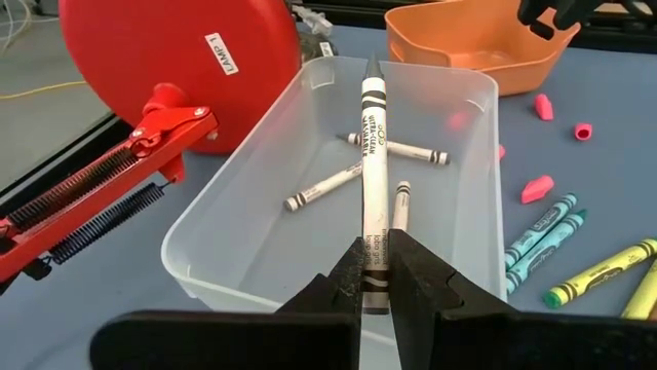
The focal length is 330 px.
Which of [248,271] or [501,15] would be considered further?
[501,15]

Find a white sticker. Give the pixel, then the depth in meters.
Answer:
(227, 53), 0.204 meters

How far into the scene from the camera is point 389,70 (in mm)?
231

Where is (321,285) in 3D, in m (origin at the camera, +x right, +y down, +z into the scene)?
(-0.002, 0.019, 0.067)

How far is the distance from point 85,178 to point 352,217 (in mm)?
146

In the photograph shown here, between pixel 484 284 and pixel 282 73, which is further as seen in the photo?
pixel 282 73

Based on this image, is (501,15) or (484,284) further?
(501,15)

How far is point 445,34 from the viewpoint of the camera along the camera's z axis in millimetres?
347

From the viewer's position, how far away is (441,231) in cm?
20.6

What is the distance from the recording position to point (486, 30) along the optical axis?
1.147ft

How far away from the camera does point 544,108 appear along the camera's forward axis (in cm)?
28.6

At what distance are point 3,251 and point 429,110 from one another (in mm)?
246

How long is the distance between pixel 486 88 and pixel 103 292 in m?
0.258

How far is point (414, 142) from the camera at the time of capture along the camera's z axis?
0.858 feet

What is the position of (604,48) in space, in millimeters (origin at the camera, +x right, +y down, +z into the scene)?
(305, -156, 368)

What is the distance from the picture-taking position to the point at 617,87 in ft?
1.027

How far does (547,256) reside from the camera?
0.614 ft

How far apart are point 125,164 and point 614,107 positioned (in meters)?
0.381
